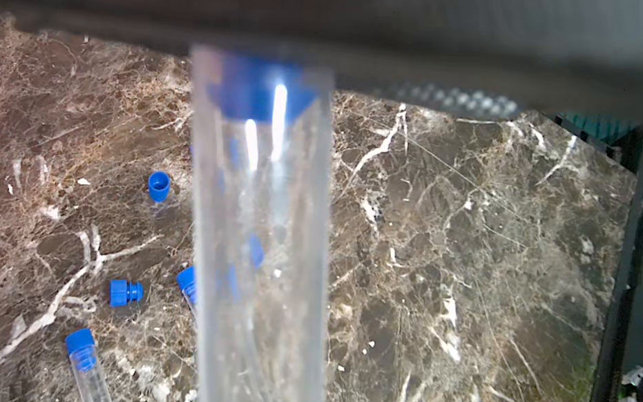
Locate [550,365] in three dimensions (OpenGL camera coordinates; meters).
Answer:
(0.164, -0.112, -0.386)

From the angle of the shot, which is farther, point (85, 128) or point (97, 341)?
point (85, 128)

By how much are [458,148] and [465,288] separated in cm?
13.2

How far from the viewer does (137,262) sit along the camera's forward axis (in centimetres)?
31.3

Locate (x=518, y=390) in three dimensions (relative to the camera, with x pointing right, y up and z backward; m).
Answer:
(0.135, -0.125, -0.369)

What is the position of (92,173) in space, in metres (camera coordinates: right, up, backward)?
(-0.174, 0.019, -0.329)

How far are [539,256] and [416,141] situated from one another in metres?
0.136

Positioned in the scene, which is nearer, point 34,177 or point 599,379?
point 34,177

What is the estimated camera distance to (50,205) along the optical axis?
307 millimetres

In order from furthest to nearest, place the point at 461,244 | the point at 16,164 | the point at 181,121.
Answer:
1. the point at 461,244
2. the point at 181,121
3. the point at 16,164

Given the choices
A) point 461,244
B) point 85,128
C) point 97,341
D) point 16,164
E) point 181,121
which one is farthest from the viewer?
point 461,244

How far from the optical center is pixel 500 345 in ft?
1.248

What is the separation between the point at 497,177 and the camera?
462mm

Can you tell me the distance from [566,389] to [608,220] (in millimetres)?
172

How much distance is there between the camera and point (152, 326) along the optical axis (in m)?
0.298

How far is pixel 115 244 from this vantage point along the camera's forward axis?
12.30 inches

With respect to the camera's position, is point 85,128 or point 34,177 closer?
point 34,177

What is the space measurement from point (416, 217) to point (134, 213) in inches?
9.11

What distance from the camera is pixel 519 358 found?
0.381 m

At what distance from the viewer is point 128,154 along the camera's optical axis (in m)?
0.347

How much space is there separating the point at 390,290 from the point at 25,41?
36.1cm

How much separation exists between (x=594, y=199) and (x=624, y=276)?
0.072m

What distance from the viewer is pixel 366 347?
343mm
